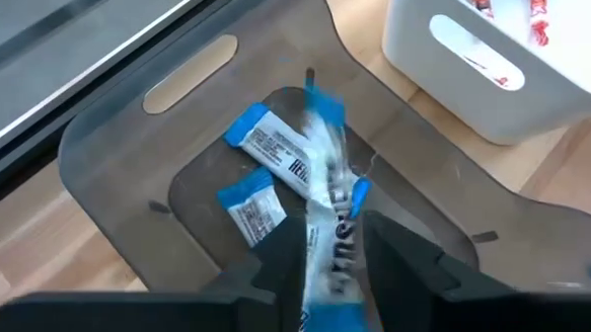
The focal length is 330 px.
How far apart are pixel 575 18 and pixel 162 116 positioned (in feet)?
1.019

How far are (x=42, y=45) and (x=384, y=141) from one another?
0.251 meters

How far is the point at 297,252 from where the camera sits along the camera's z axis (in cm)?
7.7

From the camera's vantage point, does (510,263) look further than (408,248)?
Yes

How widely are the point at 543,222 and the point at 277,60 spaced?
0.206 metres

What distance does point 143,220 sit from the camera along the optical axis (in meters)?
0.199

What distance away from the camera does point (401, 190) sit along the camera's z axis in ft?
0.680

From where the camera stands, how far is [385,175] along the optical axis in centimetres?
21.0

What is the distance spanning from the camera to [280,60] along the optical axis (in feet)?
0.770

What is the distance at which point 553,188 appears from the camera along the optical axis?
0.207 metres

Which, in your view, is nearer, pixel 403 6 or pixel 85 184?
pixel 403 6

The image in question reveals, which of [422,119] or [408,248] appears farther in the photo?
[422,119]

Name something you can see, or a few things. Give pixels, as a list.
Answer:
- smeared blue-and-white bar (327, 214)
- grey bin (112, 154)

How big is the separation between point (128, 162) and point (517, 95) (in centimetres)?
23.1

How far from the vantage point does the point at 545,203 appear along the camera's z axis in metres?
0.205

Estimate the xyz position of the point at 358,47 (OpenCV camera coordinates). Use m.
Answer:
(0.046, -0.088, 0.240)

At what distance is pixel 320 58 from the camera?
23.7 cm

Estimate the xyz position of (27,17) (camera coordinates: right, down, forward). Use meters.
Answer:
(-0.197, -0.109, 0.246)
